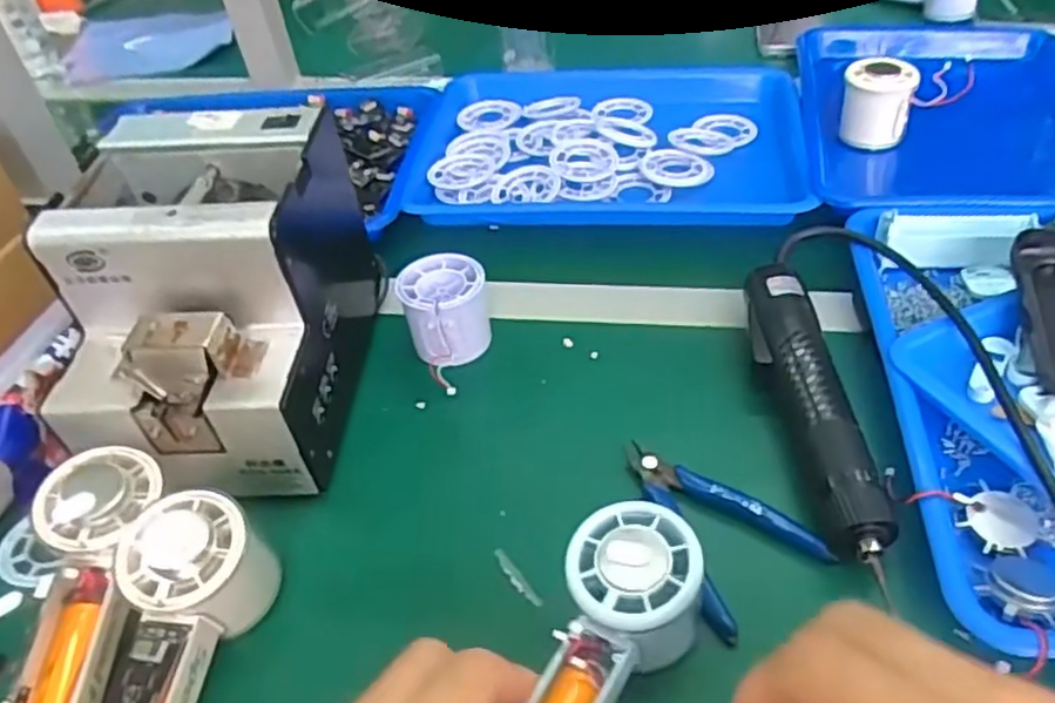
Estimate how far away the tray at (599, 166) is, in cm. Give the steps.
Endpoints: (409, 150), (808, 153)
Real size ≈ 36.3 cm
Size in the image = √((808 − 409)² + (153 − 150)²) = 399 px
Focal length ≈ 790 px
Distance = focal length × real size / size in the image = 790 × 36.3 / 399 = 71.9 cm
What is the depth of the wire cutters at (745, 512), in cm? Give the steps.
Endpoints: (631, 442), (836, 561)
Real size ≈ 12.4 cm
Size in the image = √((836 − 631)² + (561 − 442)²) = 237 px
Distance = focal length × real size / size in the image = 790 × 12.4 / 237 = 41.3 cm
